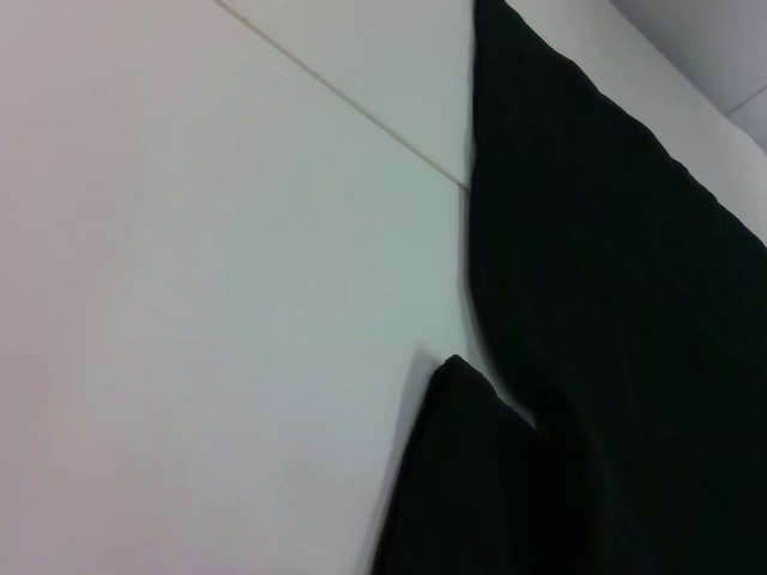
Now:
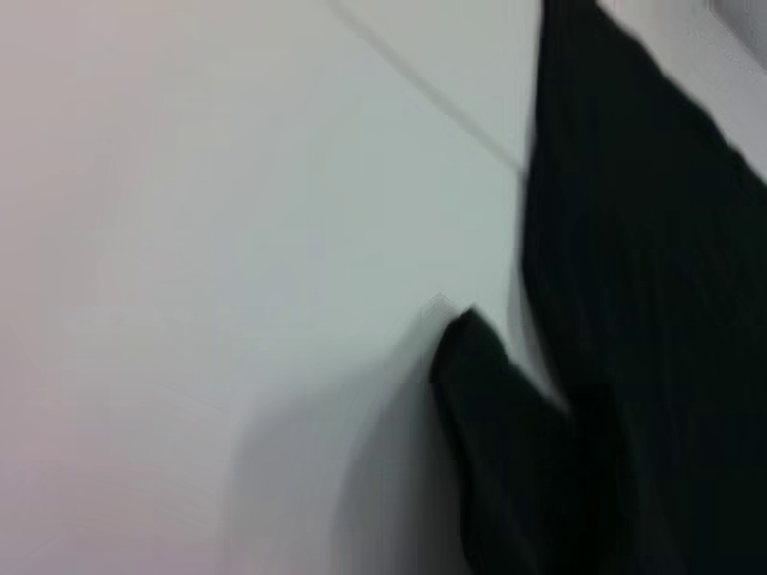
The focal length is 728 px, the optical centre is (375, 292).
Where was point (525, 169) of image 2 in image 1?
[466, 182]
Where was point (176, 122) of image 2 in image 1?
[82, 137]
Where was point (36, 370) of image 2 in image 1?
out of view
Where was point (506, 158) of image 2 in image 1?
[449, 175]
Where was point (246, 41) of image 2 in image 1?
[161, 56]
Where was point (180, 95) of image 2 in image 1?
[86, 109]
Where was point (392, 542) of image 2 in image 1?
out of view
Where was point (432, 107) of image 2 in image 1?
[368, 124]
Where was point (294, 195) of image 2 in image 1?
[219, 212]
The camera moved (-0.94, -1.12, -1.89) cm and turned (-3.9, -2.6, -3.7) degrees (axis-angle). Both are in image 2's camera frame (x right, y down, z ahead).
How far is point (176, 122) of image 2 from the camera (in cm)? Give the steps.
Match in image 1: (82, 137)
Lens distortion: small
With the camera's turn undone = (82, 137) rotated by (3.9, 2.6, 3.7) degrees = (127, 70)
Parallax in y = 70 - 122 = -52 px
Pixels from centre = 70 - 292 = -222 px
Depth = (focal length * move down - pixels from centre * move ahead) / parallax = (728 * (-1.12) - (-222) * (-1.89)) / (-52) = (-815.36 - 419.58) / (-52) = -1234.94 / (-52) = 23.7 cm
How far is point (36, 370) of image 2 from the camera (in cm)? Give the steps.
Match in image 1: out of view, so can't triangulate
Depth by eye ~ 17.7 cm
